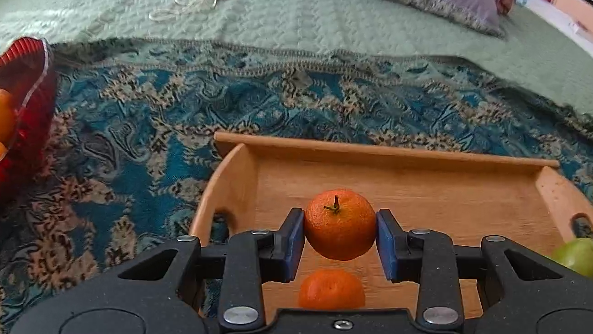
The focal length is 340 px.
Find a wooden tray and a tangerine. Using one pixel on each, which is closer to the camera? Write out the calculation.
Wooden tray: at (470, 197), depth ≈ 31.0 cm
Tangerine: at (340, 222), depth ≈ 13.1 cm
Depths: 13.1 < 31.0
Answer: tangerine
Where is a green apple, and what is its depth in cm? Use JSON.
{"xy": [584, 255], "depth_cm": 20.7}
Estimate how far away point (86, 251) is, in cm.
19.6
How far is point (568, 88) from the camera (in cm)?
60.9
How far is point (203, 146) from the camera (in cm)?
30.2
